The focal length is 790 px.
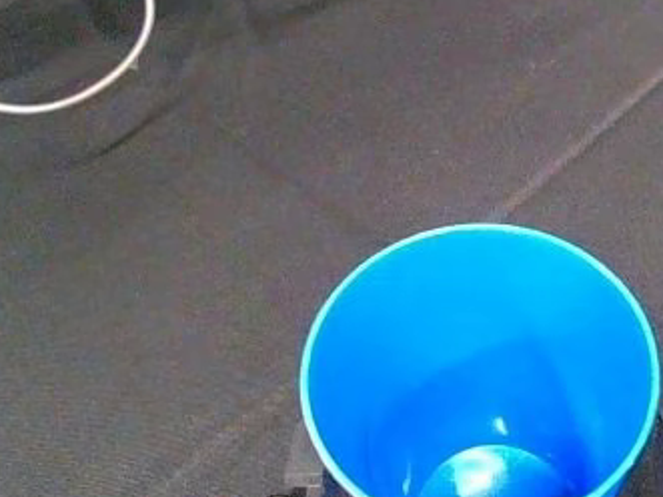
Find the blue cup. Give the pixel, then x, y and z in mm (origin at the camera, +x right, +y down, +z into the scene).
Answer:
(479, 367), at (36, 29, 189)

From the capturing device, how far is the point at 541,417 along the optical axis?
0.191m

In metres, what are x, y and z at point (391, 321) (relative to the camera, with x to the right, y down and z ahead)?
(0.013, 0.016, 0.173)

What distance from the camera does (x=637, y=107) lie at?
0.949 ft

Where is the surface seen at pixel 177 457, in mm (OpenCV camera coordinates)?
(-42, 59, 236)

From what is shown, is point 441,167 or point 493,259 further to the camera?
point 441,167

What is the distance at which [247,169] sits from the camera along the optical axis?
0.307 m

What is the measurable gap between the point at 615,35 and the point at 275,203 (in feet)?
0.530

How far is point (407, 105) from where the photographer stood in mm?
314

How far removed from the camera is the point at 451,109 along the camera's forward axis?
1.011ft

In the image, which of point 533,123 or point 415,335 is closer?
point 415,335

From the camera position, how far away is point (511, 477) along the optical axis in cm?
19.7

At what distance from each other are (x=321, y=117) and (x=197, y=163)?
2.03 inches

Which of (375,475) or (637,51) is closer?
(375,475)

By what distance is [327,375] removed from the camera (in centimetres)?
16.7

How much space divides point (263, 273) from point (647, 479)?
0.450 feet

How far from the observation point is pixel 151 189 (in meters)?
0.310

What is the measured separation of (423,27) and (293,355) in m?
0.172
